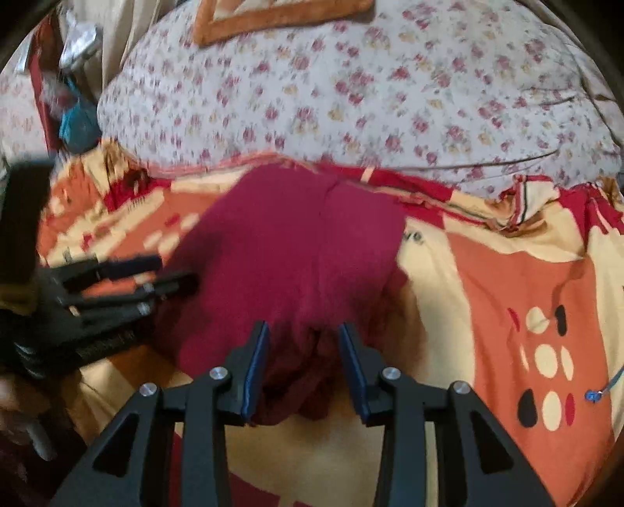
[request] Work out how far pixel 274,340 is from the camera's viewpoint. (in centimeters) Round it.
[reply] I'd say 14 centimeters.
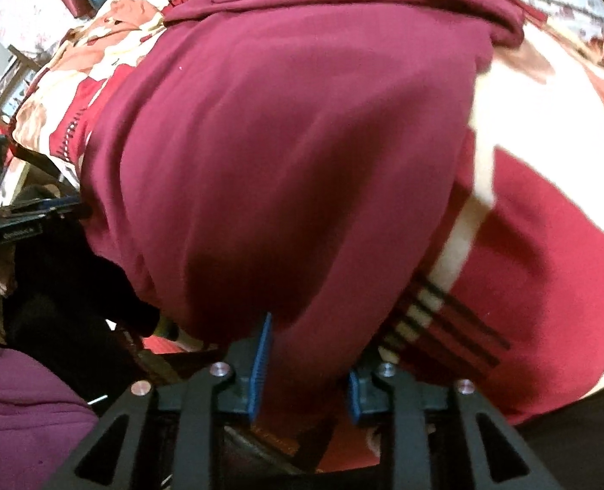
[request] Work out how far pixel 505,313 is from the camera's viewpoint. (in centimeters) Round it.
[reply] I'd say 8 centimeters.
